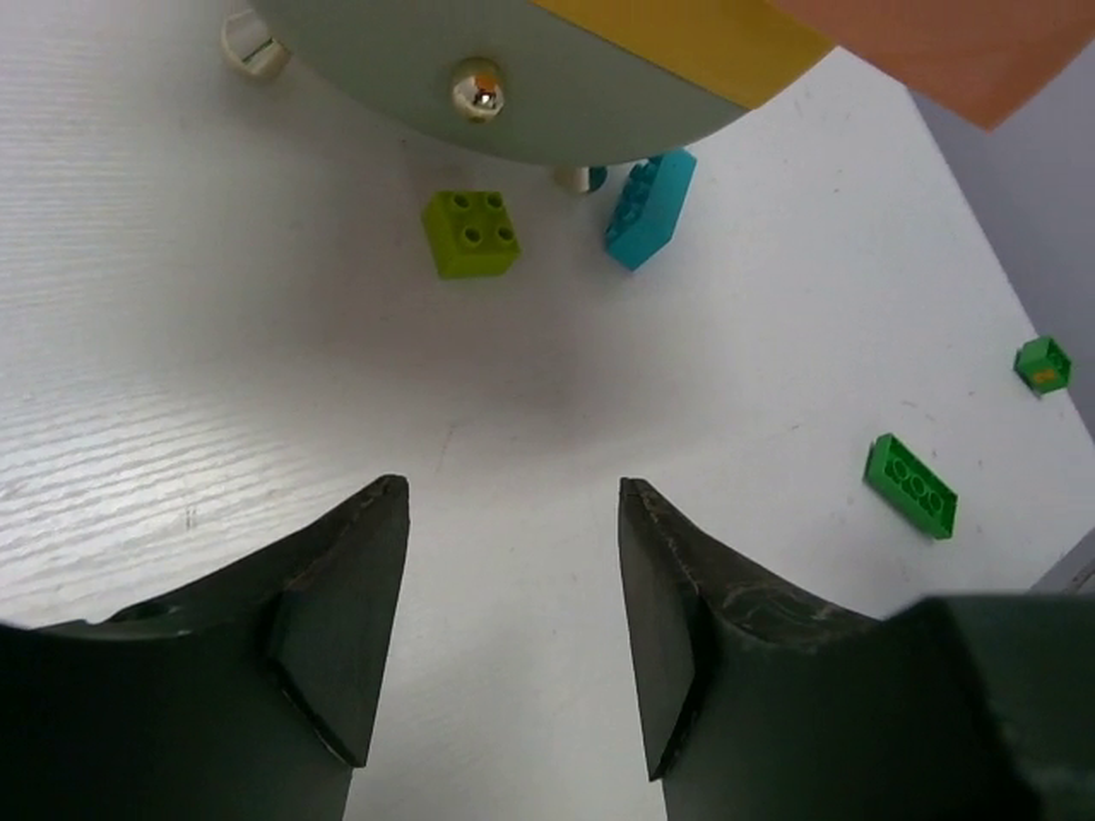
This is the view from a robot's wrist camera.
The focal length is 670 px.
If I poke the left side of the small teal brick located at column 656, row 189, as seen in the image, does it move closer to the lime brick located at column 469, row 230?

No.

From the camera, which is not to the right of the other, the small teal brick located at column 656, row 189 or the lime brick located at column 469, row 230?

The lime brick.

